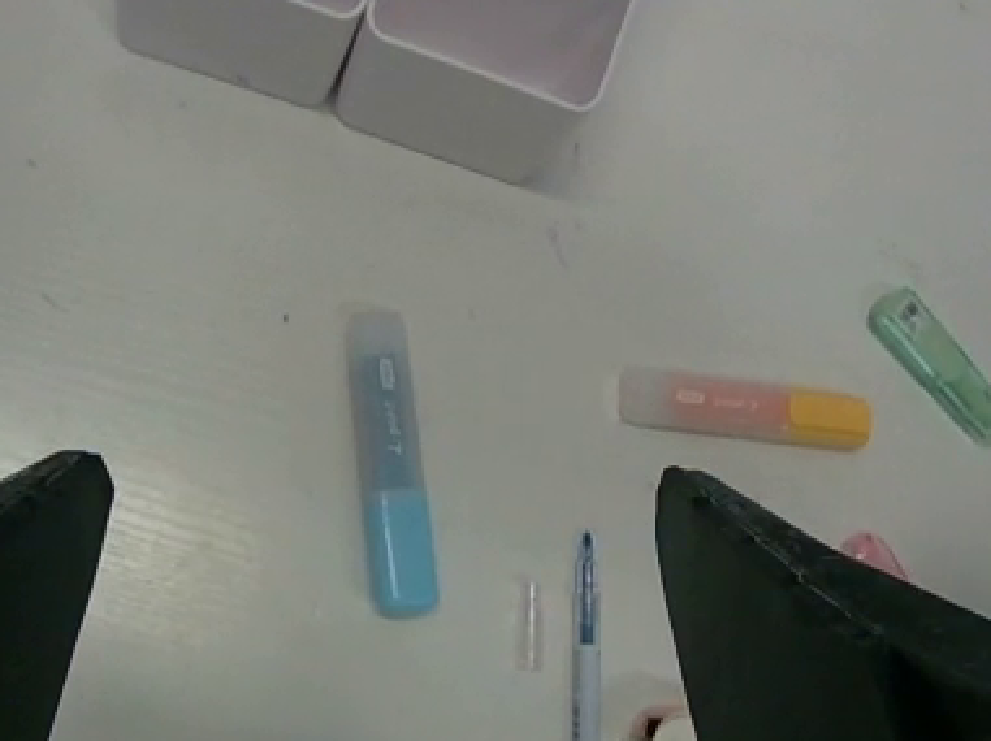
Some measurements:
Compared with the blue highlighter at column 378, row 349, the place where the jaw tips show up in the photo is lower.
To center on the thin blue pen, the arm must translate right.
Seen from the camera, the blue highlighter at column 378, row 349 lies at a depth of 0.405 m.
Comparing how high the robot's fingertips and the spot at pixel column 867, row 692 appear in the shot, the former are higher.
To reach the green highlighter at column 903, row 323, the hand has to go right.
